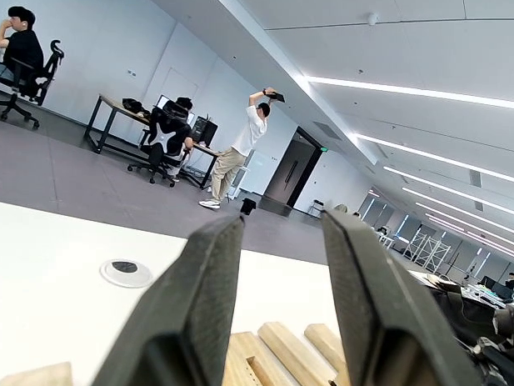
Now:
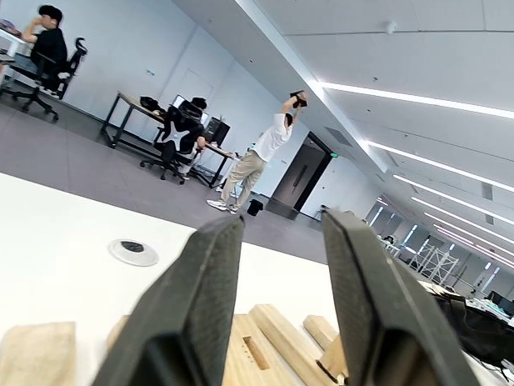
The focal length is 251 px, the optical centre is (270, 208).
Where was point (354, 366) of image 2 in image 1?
on the gripper
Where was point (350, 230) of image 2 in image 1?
on the gripper
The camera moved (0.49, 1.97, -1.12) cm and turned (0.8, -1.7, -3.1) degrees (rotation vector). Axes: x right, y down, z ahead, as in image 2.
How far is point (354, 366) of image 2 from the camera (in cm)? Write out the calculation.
In image 1: it moves with the camera, so can't triangulate
Depth ≈ 6.5 cm
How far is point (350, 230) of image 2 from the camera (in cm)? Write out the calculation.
In image 1: it moves with the camera, so can't triangulate
Depth ≈ 7.0 cm
